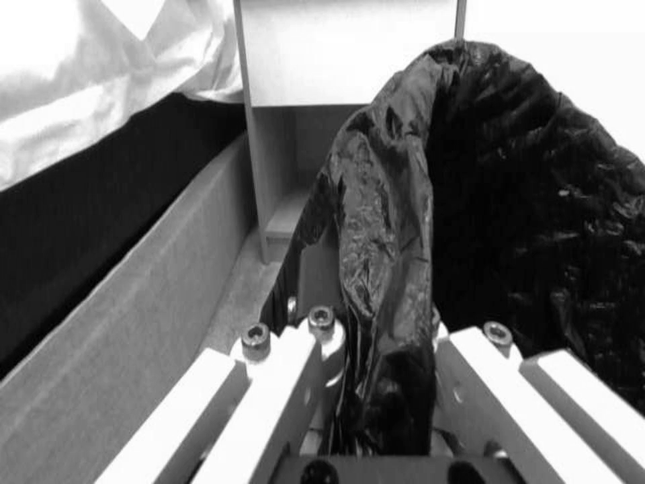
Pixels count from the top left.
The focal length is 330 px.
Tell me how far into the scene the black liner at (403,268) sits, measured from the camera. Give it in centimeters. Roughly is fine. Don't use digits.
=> ten centimetres
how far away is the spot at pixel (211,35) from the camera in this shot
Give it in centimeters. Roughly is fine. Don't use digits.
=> forty-seven centimetres
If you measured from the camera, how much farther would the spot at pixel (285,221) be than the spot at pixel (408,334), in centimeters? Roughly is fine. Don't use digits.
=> sixty-seven centimetres
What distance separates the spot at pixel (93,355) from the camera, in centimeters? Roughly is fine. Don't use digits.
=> thirty-seven centimetres
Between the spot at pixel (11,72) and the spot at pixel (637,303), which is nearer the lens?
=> the spot at pixel (637,303)
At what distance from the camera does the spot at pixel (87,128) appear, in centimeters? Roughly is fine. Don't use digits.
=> thirty-three centimetres
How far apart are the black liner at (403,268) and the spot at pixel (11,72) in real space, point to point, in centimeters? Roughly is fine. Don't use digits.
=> thirty-two centimetres
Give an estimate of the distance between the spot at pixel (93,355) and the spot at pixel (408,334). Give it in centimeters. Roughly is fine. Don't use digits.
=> forty-one centimetres
